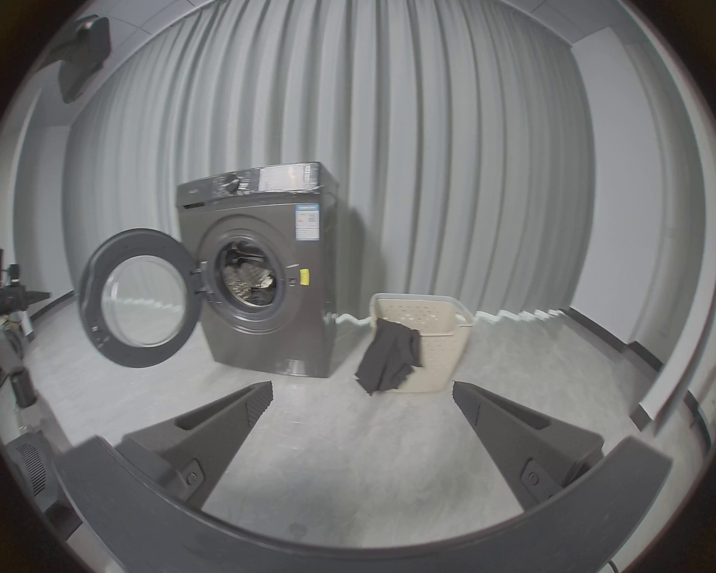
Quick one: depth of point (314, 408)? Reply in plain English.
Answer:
About 0.665 metres from the camera.
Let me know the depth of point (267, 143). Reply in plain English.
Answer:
It's roughly 0.893 metres from the lens.
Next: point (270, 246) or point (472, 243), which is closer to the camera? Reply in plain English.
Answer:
Point (270, 246) is closer to the camera.
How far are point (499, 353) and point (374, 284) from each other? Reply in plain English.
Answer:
It comes to 0.885 metres.
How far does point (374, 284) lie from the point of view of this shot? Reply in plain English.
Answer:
I'd say 1.255 metres.
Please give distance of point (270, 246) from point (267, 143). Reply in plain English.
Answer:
That's roughly 0.778 metres.
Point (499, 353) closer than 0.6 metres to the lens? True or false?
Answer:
False.
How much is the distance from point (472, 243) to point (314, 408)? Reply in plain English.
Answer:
Around 1.291 metres, point to point.
